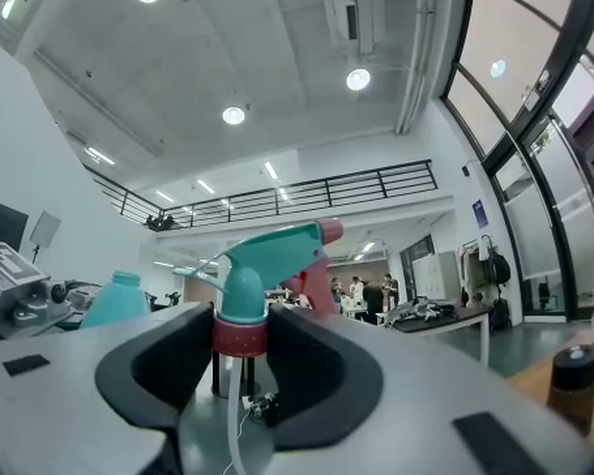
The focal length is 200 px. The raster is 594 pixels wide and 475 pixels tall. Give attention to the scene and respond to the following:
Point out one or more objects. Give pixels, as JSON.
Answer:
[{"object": "round red collar", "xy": [238, 338]}, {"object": "pink nozzle", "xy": [330, 230]}, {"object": "thin clear tube", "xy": [233, 440]}]

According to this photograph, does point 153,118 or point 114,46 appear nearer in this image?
point 114,46

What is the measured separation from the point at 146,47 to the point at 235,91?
2.07m

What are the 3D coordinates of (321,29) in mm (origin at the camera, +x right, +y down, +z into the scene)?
(723, -3684, 2503)

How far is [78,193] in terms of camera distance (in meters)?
1.67

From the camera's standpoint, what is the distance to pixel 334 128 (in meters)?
4.54

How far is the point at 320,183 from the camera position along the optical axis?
14.438 feet

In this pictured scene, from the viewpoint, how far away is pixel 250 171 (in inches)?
220.27

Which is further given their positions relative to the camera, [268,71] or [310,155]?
[310,155]

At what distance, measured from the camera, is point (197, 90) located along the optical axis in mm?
3087

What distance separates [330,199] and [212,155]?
3.49 metres

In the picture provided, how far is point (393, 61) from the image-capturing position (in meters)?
3.06

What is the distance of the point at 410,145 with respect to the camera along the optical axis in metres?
4.10

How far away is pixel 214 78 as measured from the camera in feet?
9.75

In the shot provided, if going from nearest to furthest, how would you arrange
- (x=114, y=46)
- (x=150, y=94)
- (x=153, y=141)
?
(x=114, y=46) < (x=150, y=94) < (x=153, y=141)

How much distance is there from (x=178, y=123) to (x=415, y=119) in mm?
5663

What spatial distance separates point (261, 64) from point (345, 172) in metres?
2.92

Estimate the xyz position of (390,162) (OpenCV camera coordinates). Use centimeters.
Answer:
(212.4, -156.1, 413.3)
